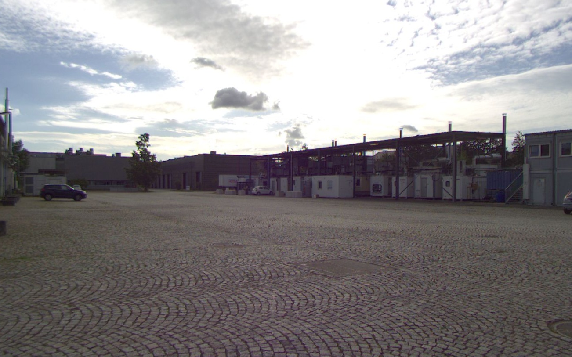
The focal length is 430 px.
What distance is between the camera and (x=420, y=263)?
7943 millimetres

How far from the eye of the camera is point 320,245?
10124 mm

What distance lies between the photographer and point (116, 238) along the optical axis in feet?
35.6

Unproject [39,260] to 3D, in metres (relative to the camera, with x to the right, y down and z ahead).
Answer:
(-4.48, 1.43, 7.70)

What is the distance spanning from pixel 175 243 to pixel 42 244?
9.78 feet

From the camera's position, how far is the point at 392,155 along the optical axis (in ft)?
195

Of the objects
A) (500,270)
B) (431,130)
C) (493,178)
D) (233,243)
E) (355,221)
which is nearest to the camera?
(500,270)

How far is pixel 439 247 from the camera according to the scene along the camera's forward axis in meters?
9.87

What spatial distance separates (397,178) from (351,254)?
46364 millimetres

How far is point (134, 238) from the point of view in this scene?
11.1 m

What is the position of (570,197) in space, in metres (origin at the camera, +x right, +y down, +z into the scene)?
(17.70, 1.16, 27.51)

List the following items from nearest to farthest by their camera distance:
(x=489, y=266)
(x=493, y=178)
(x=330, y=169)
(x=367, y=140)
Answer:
1. (x=489, y=266)
2. (x=493, y=178)
3. (x=367, y=140)
4. (x=330, y=169)

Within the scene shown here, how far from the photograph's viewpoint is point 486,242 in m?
10.8

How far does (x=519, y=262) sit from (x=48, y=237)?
10744mm

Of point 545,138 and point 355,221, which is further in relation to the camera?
point 545,138

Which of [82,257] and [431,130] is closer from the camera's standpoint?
[82,257]

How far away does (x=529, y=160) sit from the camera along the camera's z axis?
37.1 metres

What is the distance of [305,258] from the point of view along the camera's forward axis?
8138 millimetres

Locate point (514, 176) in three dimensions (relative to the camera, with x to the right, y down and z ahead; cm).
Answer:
(2175, -18, 4198)

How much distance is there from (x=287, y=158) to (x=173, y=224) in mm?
64162

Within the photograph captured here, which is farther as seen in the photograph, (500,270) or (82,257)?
(82,257)

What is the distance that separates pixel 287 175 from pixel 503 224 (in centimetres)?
6080

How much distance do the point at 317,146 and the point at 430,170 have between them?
19.4m
